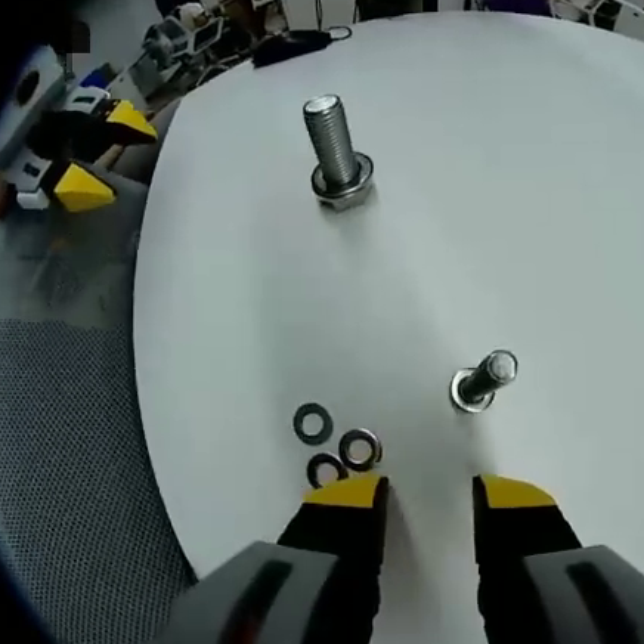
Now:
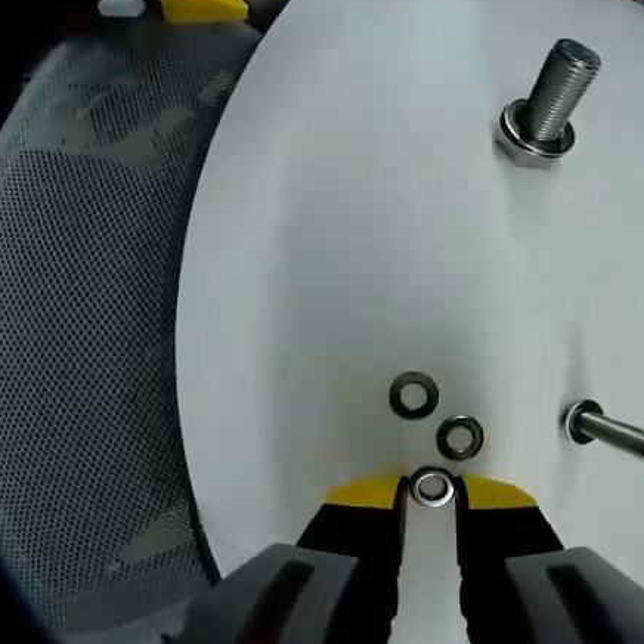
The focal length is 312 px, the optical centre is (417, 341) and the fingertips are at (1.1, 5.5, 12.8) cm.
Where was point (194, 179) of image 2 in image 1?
[130, 320]
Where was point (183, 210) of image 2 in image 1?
[129, 345]
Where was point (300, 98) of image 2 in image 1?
[184, 235]
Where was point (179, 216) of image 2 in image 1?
[128, 351]
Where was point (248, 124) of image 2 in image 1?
[155, 268]
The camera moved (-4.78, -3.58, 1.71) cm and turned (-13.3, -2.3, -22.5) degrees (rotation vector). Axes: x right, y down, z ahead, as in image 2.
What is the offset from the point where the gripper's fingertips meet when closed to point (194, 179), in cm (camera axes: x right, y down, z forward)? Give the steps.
In image 1: (130, 320)
Lens distortion: too large to triangulate
Depth by eye ≈ 13.4 cm
Right of the camera ≈ -13.6 cm
Down from the camera ≈ -9.9 cm
From the fingertips = (right, down, depth) − fingertips = (-13.6, -9.9, 13.4) − (1.1, 5.5, 12.8) = (-14.7, -15.4, 0.6) cm
Would the fingertips close on that exact spot? no
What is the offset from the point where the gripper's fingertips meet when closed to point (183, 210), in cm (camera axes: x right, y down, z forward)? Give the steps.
In image 1: (129, 345)
Lens distortion: too large to triangulate
Depth by eye ≈ 13.4 cm
Right of the camera ≈ -13.9 cm
Down from the camera ≈ -7.8 cm
From the fingertips = (right, down, depth) − fingertips = (-13.9, -7.8, 13.4) − (1.1, 5.5, 12.8) = (-15.0, -13.3, 0.6) cm
Would the fingertips close on that exact spot? no
